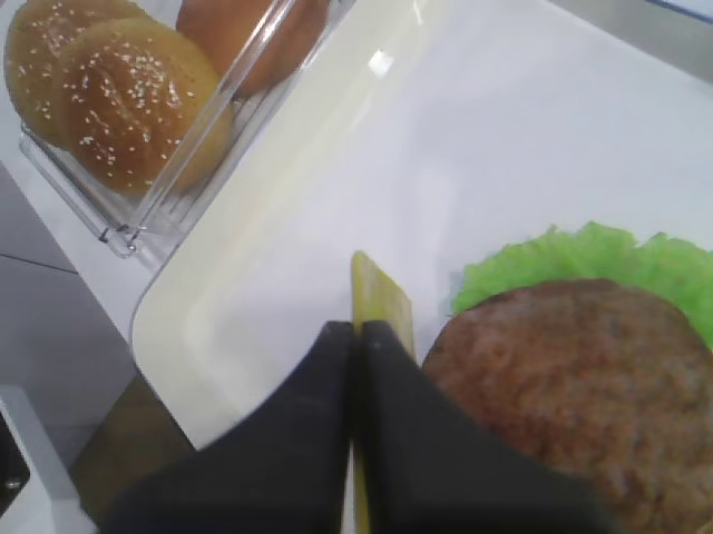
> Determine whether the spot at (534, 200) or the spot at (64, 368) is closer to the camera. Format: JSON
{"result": "spot at (534, 200)"}
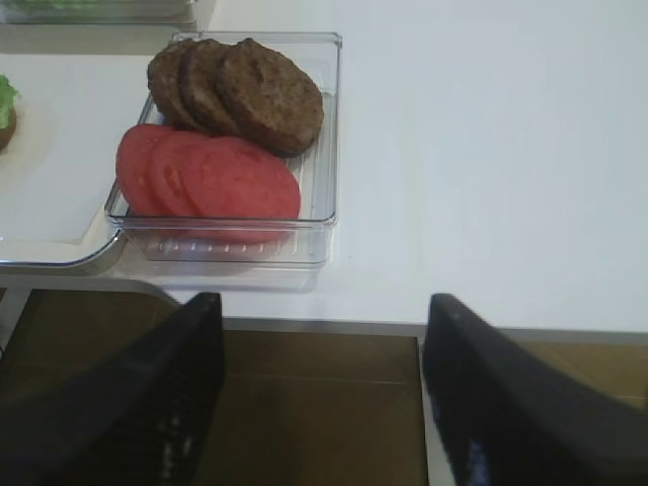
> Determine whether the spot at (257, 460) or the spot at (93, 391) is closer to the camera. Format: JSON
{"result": "spot at (93, 391)"}
